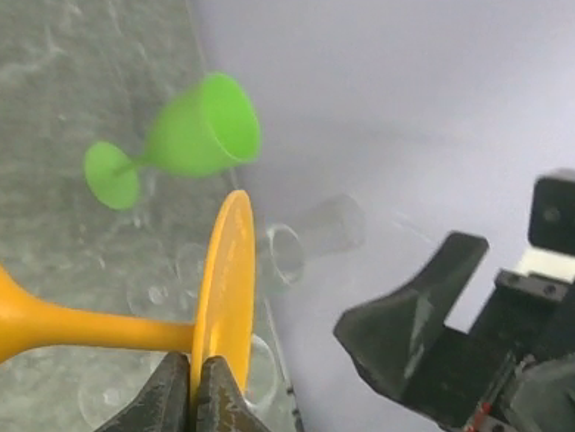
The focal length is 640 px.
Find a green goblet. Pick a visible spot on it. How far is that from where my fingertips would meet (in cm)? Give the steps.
Where the fingertips would meet: pixel (199, 363), depth ≈ 14.9 cm
Green goblet: pixel (202, 140), depth ≈ 55.5 cm
Forward = object depth - fingertip depth = 55.5 - 14.9 = 40.6 cm
Right of the fingertips ≈ -1.4 cm
Down from the fingertips ≈ -14.6 cm
Distance = sqrt(forward^2 + right^2 + down^2) = sqrt(40.6^2 + (-1.4)^2 + (-14.6)^2) = 43.2 cm
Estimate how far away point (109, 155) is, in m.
0.68
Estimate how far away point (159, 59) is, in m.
0.79
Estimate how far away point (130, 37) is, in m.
0.75
